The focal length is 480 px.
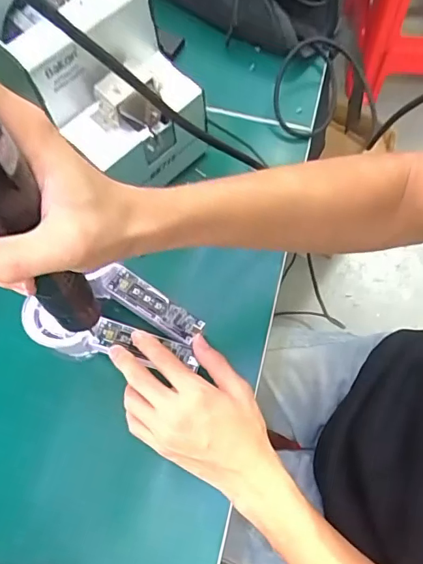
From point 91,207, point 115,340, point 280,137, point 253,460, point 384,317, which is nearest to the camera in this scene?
point 91,207

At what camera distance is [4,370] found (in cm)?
44.8

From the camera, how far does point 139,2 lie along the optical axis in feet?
1.545

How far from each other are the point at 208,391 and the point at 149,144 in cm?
24.1

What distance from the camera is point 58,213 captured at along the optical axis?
0.258m

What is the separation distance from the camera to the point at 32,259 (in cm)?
24.8

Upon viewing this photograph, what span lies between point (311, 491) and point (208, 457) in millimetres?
202

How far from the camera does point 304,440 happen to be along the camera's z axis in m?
0.598

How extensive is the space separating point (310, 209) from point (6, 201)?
19.4 centimetres

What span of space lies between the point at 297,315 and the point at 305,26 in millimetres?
787

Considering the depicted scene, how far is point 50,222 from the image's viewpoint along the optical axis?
0.255 metres

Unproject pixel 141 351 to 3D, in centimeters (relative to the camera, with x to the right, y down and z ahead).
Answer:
(-5.8, 6.2, 41.5)

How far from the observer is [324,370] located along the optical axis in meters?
0.579

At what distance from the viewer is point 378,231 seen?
390 millimetres

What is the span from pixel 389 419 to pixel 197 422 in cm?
23.0

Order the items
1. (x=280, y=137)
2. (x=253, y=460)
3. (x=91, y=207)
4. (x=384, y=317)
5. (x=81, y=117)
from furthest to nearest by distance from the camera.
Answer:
(x=384, y=317), (x=280, y=137), (x=81, y=117), (x=253, y=460), (x=91, y=207)

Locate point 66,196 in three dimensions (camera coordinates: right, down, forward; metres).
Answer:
(-0.069, -0.038, 0.264)

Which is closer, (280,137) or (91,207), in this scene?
(91,207)

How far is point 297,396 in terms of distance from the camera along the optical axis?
0.587m

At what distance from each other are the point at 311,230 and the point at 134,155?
200mm

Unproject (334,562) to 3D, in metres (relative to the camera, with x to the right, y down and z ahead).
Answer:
(0.095, 0.220, 0.335)

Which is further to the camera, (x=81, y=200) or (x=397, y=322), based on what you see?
(x=397, y=322)

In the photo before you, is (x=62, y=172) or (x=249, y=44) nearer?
(x=62, y=172)
